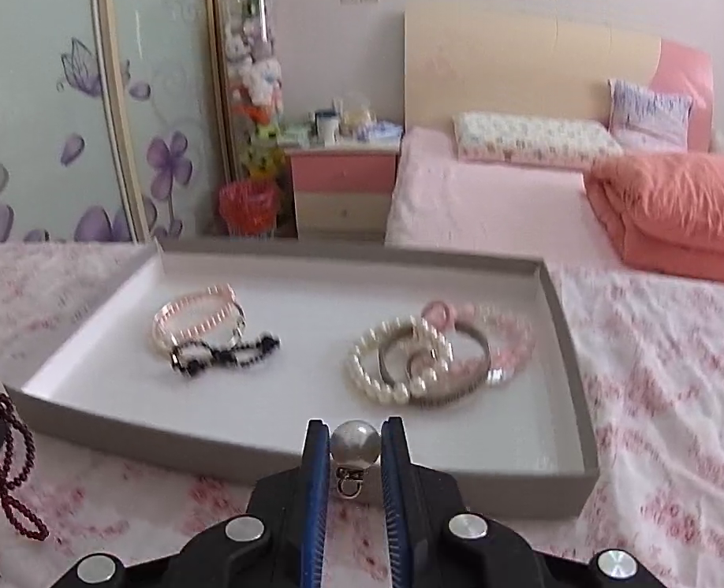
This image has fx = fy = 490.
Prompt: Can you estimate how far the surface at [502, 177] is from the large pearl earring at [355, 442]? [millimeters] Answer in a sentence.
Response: The straight-line distance between the large pearl earring at [355, 442] and the surface at [502, 177] is 1569 millimetres.

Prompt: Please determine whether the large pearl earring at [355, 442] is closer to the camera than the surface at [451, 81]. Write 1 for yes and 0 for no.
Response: 1

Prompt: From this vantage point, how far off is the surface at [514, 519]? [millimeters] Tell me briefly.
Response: The camera depth at the surface at [514, 519] is 199 millimetres.

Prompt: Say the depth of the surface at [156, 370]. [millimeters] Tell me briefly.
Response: The surface at [156, 370] sits 297 millimetres from the camera.

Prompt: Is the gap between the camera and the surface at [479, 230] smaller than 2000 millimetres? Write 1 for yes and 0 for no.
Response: 1

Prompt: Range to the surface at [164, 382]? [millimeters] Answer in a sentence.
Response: In this image, the depth of the surface at [164, 382] is roughly 287 millimetres.

